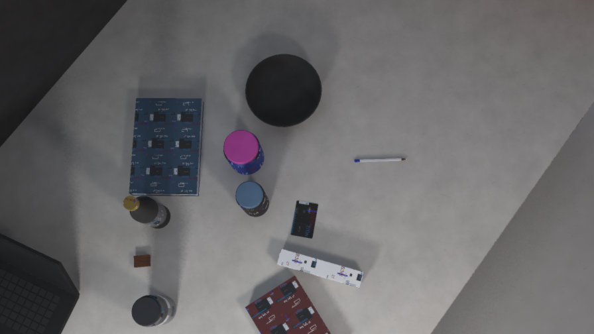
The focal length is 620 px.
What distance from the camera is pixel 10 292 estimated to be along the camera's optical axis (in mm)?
1490

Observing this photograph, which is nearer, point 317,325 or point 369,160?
point 317,325

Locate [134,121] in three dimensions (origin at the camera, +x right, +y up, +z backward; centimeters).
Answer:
(-40.5, 11.3, -154.9)

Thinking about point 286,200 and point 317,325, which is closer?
point 317,325

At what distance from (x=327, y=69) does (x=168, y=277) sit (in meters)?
0.654

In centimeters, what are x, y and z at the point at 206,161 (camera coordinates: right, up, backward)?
(-22.6, 1.4, -155.0)

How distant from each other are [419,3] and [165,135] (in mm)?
736

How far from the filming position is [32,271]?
57.56 inches

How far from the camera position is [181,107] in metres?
1.552

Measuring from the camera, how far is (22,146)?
5.174ft

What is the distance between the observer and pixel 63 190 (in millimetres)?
1550

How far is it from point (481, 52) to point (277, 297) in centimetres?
80.0

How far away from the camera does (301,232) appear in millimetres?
1504

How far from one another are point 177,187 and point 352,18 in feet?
2.051

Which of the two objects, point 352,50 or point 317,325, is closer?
point 317,325

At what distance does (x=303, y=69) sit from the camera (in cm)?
155.8

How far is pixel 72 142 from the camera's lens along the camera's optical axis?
1.574m

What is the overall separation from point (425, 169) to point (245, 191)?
17.95 inches

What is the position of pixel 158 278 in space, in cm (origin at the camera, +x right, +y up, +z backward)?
(-33.3, -26.8, -149.6)

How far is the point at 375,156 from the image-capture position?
1536 mm

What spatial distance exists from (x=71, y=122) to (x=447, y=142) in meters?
0.952
